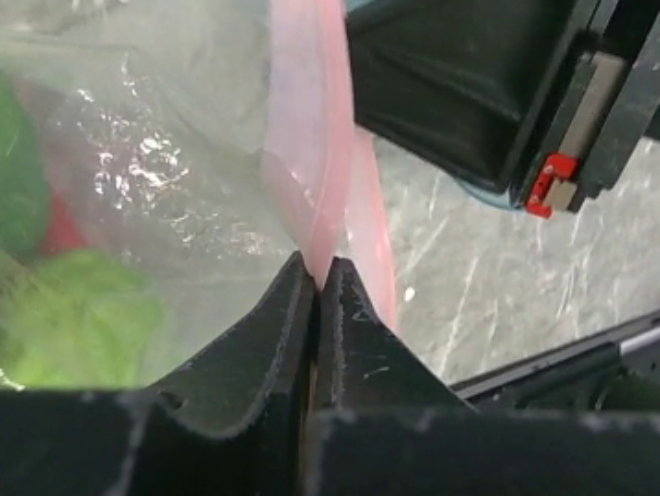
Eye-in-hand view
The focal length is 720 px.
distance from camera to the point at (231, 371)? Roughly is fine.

9 centimeters

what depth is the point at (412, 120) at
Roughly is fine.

21 centimeters

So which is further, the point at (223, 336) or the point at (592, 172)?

the point at (592, 172)

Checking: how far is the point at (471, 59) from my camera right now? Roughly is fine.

19 centimeters

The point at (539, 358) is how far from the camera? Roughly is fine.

54 centimeters

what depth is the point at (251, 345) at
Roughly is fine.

10 centimeters

